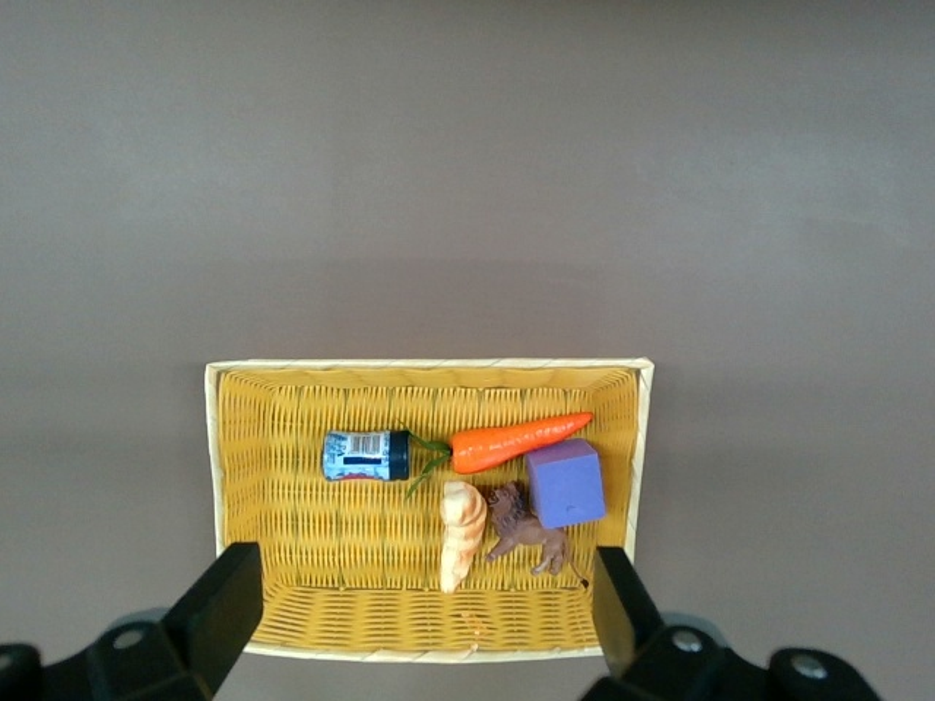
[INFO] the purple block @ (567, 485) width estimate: 6.6 cm
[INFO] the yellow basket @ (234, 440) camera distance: 51.5 cm
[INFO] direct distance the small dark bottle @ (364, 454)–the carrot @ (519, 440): 14.5 cm
